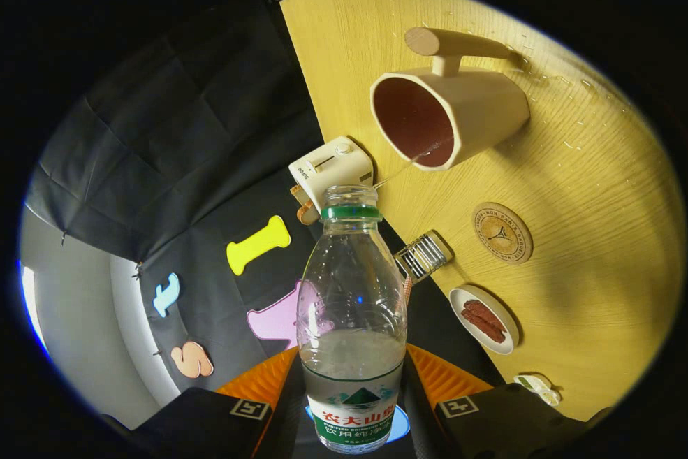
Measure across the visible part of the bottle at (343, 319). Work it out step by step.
Real size ≈ 5.4 cm
Edges: (297, 319), (406, 319)
Apparent size = 406 - 297 = 109 px
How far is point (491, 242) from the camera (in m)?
0.30
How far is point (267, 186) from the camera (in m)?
0.94
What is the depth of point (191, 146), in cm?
65.0
